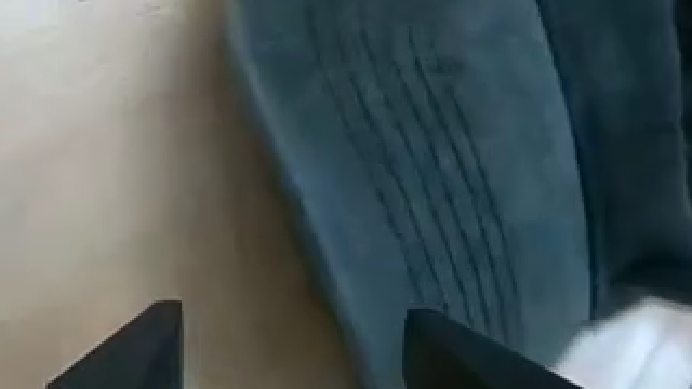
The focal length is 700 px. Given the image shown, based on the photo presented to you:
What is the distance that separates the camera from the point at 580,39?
0.16 m

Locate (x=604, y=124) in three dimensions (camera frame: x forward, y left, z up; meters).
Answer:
(0.163, -0.055, 0.015)

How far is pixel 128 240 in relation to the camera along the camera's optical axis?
0.11 metres

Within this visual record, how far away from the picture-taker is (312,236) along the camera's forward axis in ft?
0.43

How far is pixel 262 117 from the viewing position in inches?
4.90

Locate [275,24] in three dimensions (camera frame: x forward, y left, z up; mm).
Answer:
(125, 13, 30)

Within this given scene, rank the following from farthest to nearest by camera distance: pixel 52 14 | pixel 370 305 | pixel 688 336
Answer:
pixel 688 336 → pixel 370 305 → pixel 52 14

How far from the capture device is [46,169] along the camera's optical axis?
100mm

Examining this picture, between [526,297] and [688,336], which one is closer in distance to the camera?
[526,297]

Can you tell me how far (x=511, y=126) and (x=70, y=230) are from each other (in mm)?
90

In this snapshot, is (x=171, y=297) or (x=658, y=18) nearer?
(x=171, y=297)

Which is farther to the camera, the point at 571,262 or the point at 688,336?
the point at 688,336

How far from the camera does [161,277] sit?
0.12m

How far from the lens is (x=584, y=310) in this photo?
166 millimetres

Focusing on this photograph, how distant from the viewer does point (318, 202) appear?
0.13 metres

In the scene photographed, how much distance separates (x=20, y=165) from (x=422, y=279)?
7.9cm

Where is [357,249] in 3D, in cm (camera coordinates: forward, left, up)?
(13.4, -0.2, -1.0)

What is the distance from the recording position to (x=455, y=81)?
0.465ft

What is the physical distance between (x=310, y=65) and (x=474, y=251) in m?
0.05

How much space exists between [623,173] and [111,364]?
12.7cm

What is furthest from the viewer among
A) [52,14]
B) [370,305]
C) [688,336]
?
[688,336]

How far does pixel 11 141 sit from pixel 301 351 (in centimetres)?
7.5
